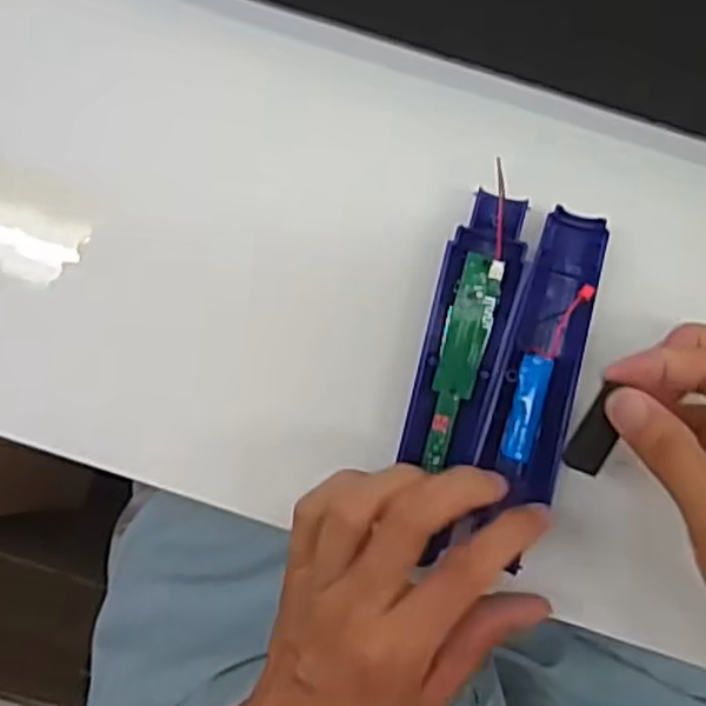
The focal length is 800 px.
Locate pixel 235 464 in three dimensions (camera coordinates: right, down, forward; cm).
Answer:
(-6.3, 6.0, 47.8)

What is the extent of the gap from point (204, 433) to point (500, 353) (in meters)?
0.19

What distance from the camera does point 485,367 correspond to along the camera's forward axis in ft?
1.24

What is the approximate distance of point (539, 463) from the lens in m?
0.37

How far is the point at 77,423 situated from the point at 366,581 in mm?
223

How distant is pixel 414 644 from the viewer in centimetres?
31.2

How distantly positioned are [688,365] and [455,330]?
11.0cm

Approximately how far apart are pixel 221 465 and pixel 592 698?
25.9 centimetres

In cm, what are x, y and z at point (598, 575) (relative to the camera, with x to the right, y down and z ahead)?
(12.2, 10.7, 39.5)

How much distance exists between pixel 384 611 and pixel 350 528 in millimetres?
32

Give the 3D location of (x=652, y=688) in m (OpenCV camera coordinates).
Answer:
(0.189, 0.206, 0.509)

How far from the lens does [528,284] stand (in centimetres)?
37.1

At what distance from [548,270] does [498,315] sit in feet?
0.11

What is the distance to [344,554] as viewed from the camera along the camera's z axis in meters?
0.32

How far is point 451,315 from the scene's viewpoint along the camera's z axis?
383 mm

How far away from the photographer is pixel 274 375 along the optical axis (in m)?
0.48

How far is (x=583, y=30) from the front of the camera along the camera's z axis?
0.49 metres

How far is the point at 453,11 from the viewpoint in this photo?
0.51m
